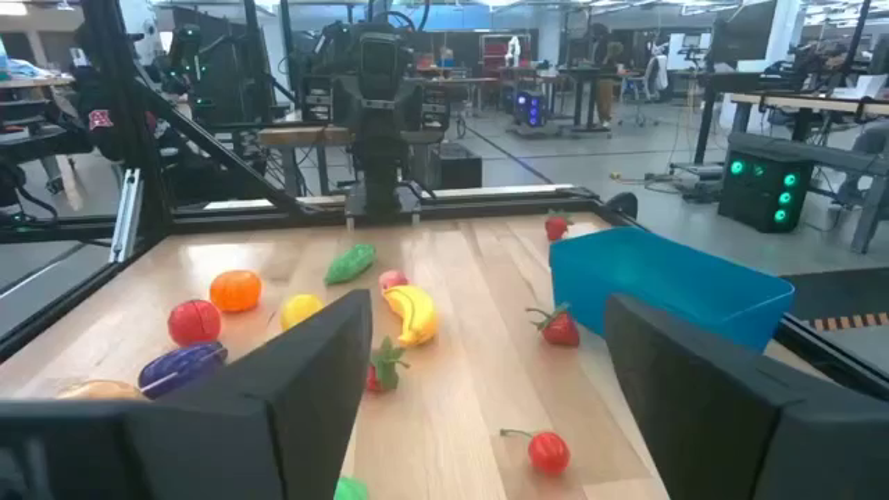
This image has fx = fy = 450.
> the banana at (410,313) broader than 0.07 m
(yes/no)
No.
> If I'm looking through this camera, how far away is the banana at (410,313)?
The depth is 434 mm.
